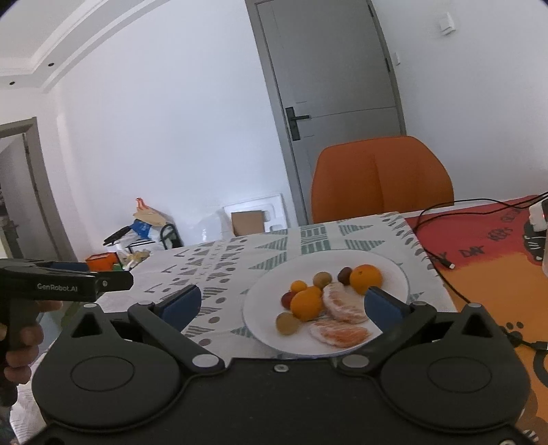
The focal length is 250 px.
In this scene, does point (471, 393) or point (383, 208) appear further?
point (383, 208)

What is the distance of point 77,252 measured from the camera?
2.080 m

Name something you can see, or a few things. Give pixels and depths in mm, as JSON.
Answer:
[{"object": "plate", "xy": [260, 318], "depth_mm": 296}]

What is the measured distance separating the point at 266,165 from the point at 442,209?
53.52 inches

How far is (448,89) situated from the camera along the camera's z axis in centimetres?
83.4

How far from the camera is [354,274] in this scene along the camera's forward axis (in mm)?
317

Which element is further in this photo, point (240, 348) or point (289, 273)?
point (289, 273)

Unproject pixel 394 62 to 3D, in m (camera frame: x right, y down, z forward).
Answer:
(0.745, -1.081, 1.317)

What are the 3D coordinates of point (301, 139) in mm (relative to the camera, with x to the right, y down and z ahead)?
(133, -579, 1636)

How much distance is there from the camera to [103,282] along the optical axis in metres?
0.171

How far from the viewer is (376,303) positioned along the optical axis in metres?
0.111

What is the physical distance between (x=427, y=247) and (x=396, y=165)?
0.450m

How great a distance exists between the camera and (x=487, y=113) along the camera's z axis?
62.0 centimetres

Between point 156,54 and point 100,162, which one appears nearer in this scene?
point 156,54

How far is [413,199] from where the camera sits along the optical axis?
0.745 m

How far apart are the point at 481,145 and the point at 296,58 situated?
126.3cm

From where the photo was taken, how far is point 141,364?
0.161 feet

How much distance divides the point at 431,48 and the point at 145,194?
2.212m
